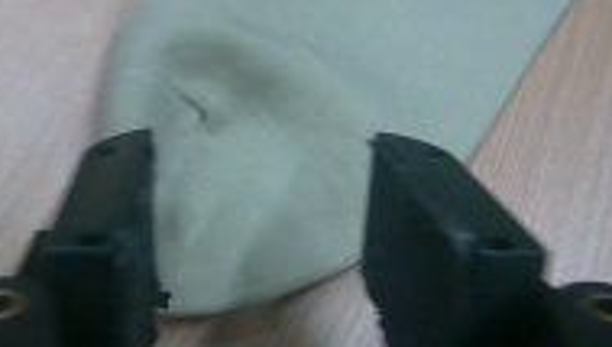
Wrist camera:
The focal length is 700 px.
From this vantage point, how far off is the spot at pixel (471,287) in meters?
0.077 m.
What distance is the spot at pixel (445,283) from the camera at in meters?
0.081 m.
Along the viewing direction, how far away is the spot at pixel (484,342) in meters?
0.079 m.
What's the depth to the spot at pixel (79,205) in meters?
0.078 m.
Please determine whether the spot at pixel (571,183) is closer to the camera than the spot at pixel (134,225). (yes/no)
No.
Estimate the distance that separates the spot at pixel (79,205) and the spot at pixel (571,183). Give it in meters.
0.105 m.
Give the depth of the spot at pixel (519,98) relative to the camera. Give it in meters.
0.157 m.
